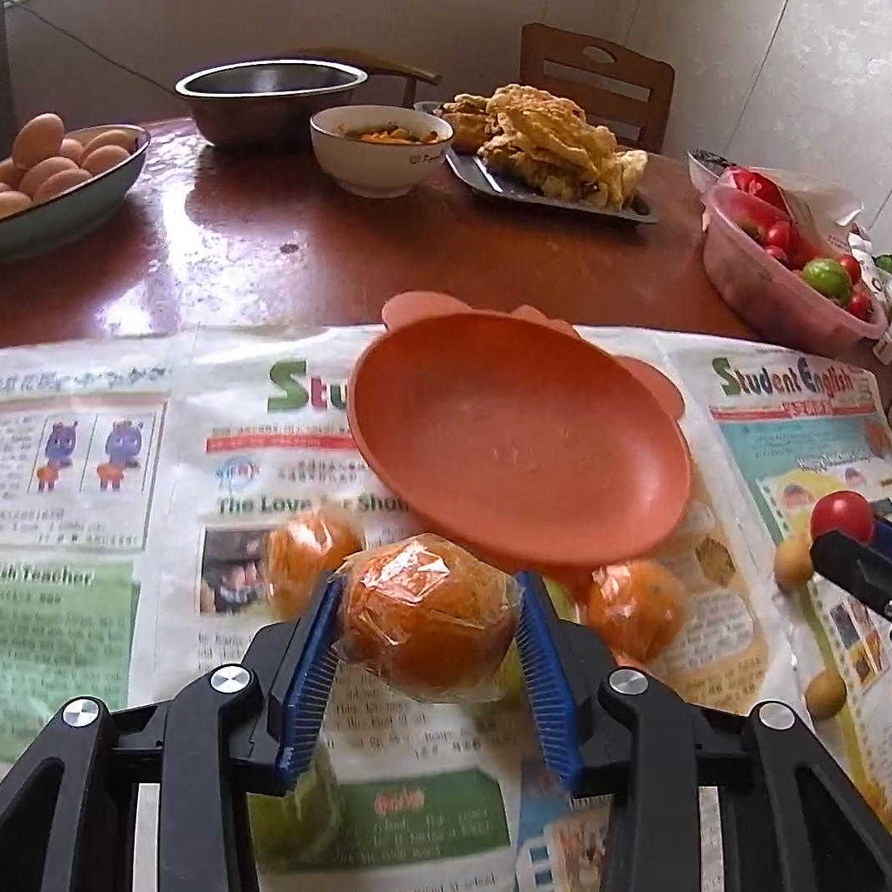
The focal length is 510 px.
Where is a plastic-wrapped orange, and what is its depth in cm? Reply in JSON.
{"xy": [425, 618], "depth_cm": 9.4}
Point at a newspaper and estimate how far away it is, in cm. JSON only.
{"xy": [12, 597], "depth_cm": 15.2}
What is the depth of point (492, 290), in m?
0.316
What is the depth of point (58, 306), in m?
0.252
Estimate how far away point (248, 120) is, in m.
0.351
